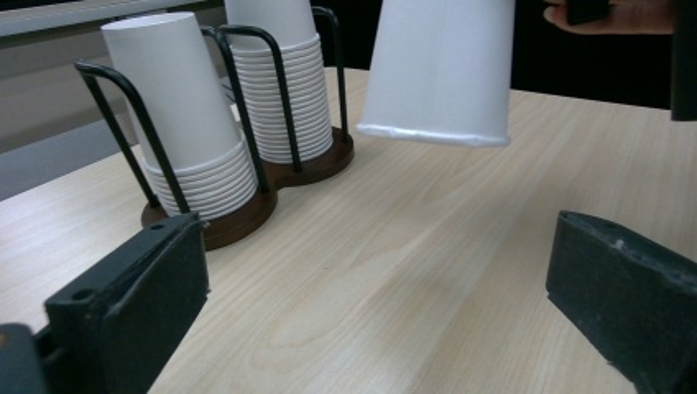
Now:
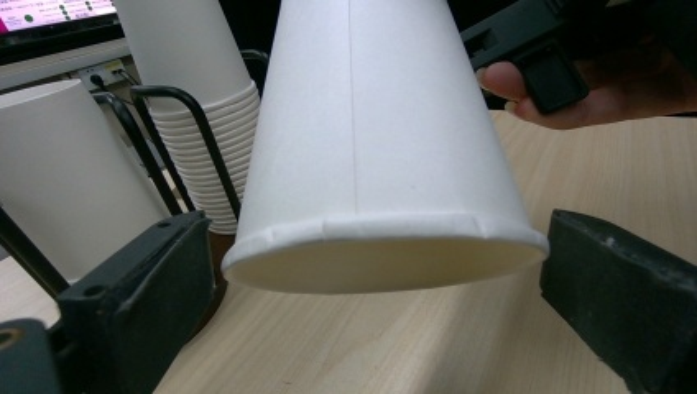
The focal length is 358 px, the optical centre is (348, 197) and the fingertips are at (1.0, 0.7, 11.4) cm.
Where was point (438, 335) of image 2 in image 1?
[448, 250]
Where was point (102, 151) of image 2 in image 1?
[205, 74]
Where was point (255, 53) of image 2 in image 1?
[322, 9]
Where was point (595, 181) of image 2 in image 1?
[602, 157]
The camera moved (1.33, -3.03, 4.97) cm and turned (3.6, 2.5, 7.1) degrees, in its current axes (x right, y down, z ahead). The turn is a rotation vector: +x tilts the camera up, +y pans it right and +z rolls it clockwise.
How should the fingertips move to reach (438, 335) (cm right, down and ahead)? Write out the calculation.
In image 1: (448, 250)
Lens distortion: small
With the camera's turn undone = (448, 250) rotated by (-3.6, -2.5, -7.1) degrees = (439, 261)
Shift in y = 261 - 335 = -74 px
Pixels from centre = 261 - 197 = 64 px
Depth = (focal length * move down - pixels from centre * move ahead) / shift = (358 * (-3.03) - 64 * 4.97) / (-74) = (-1084.74 - 318.08) / (-74) = -1402.82 / (-74) = 19.0 cm
Right of the camera = (x - centre x) * depth / focal length = (438 - 348) * 19.0 / 358 = 4.8 cm
Down from the camera = (y - centre y) * depth / focal length = (335 - 197) * 19.0 / 358 = 7.3 cm
Offset = (right, down, depth) - fingertips = (4.8, 7.3, 19.0) - (1.0, 0.7, 11.4) = (3.8, 6.6, 7.6) cm
Between the fingers? no
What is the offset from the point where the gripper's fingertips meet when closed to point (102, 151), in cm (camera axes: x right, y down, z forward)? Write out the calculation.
In image 1: (205, 74)
Lens distortion: small
With the camera's turn undone = (205, 74) rotated by (-3.6, -2.5, -7.1) degrees = (176, 116)
Shift in x = 176 - 102 = 74 px
Pixels from centre = 176 - 348 = -172 px
Depth = (focal length * move right - pixels from centre * move ahead) / shift = (358 * 1.33 - (-172) * 4.97) / 74 = (476.14 - (-854.84)) / 74 = 1330.98 / 74 = 18.0 cm
Right of the camera = (x - centre x) * depth / focal length = (102 - 348) * 18.0 / 358 = -12.4 cm
Down from the camera = (y - centre y) * depth / focal length = (151 - 197) * 18.0 / 358 = -2.3 cm
Offset = (right, down, depth) - fingertips = (-12.4, -2.3, 18.0) - (1.0, 0.7, 11.4) = (-13.4, -3.0, 6.6) cm
Between the fingers? no
